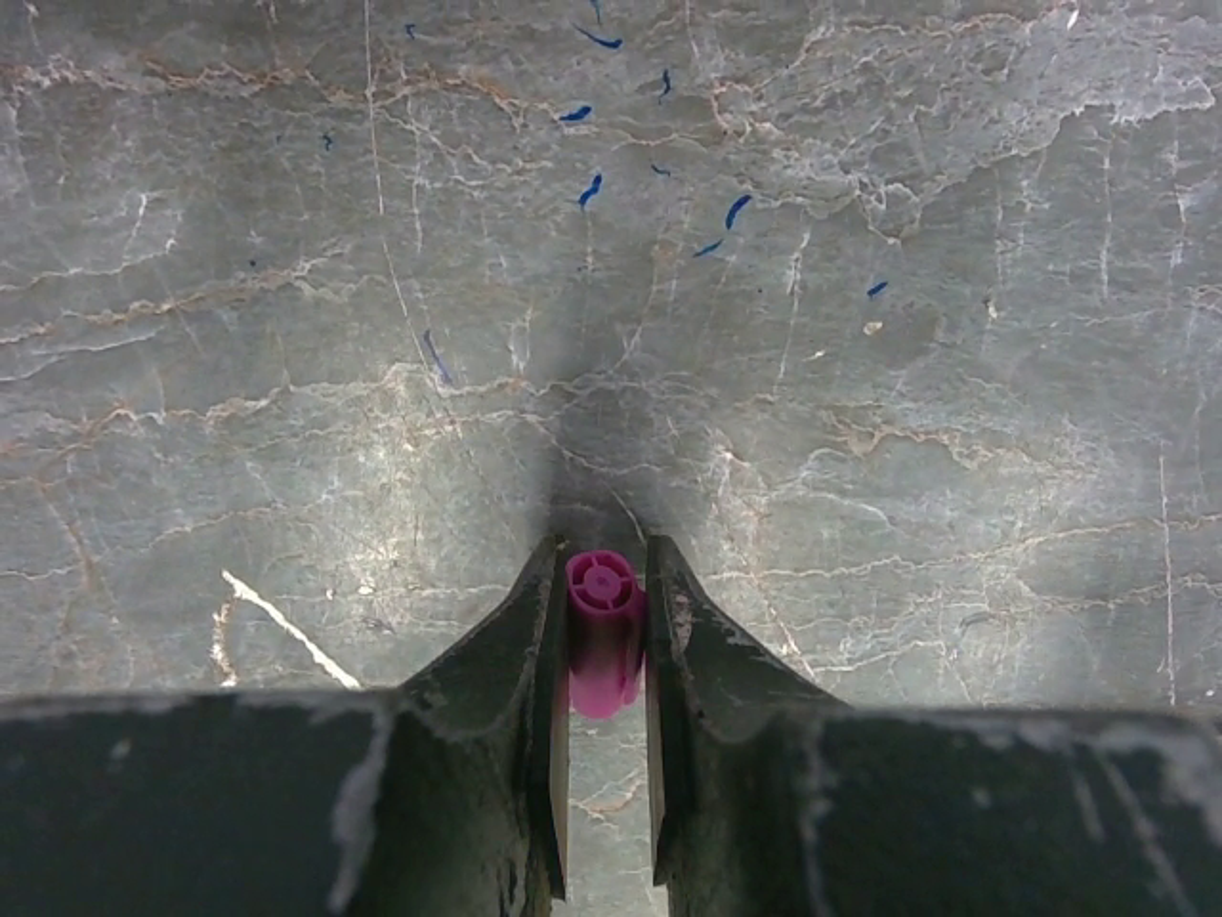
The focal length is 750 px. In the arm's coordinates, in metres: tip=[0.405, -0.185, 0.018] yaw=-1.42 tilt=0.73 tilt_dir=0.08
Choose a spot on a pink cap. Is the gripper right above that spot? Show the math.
Pink cap: at (604, 640)
Where the gripper would land: (611, 553)
Error right in the image: about -0.002 m
Error up in the image: about -0.010 m
Image right, in the arm's axes = (cos(yaw), sin(yaw)) = (cos(-1.42), sin(-1.42)) = (0.150, -0.989)
Image up, in the arm's axes = (-sin(yaw), cos(yaw)) = (0.989, 0.150)
Move = error right * image right + error up * image up = -0.002 * (0.150, -0.989) + (-0.010) * (0.989, 0.150) = (-0.010, 0.000) m
New position = tip + move = (0.405, -0.185) + (-0.010, 0.000) = (0.395, -0.185) m
Distance to move = sqrt((-0.010)^2 + 0.000^2) = 0.010 m
Lined up (within 0.02 m)? 0.010 < 0.02, so yes
